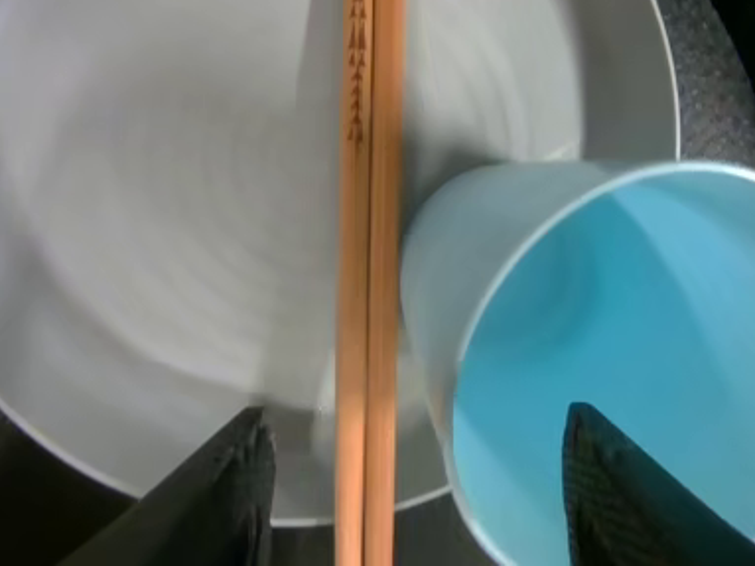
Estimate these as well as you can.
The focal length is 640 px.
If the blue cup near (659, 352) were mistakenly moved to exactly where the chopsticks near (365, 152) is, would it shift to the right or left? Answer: Left.
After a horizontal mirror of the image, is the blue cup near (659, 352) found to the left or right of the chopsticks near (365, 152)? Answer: Left.
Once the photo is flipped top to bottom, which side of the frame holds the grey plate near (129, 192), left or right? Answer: Left.
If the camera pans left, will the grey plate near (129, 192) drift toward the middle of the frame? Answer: Yes.
